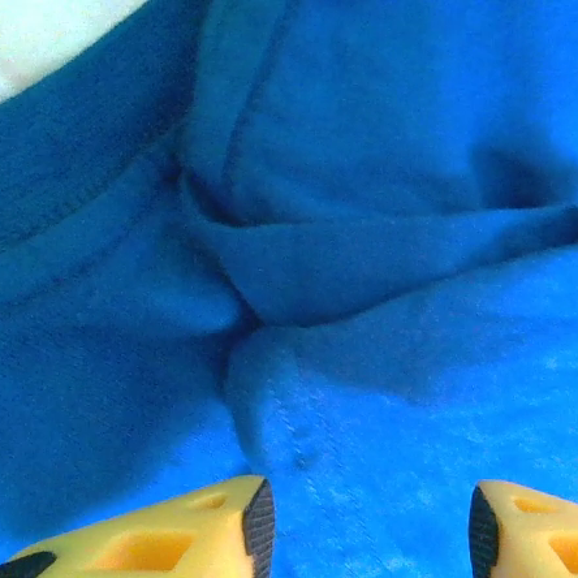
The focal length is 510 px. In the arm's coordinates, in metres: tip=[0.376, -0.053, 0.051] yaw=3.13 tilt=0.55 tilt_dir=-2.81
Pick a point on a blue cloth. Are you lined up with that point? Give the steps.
Blue cloth: at (415, 250)
Going straight down, the gripper lands at: (325, 453)
Gap right in the picture ≈ 0.018 m
Gap up in the picture ≈ 0.043 m
Picture right, in the arm's axes = (cos(yaw), sin(yaw)) = (cos(3.13), sin(3.13)) = (-1.000, 0.012)
Picture up, in the arm's axes = (-sin(yaw), cos(yaw)) = (-0.012, -1.000)
Move = gap right * picture right + gap up * picture up = 0.018 * (-1.000, 0.012) + 0.043 * (-0.012, -1.000) = (-0.019, -0.043) m
New position = tip + move = (0.376, -0.053) + (-0.019, -0.043) = (0.357, -0.096) m
Distance to move = sqrt((-0.019)^2 + (-0.043)^2) = 0.047 m
Lined up (within 0.02 m)? 0.047 >= 0.02, so no
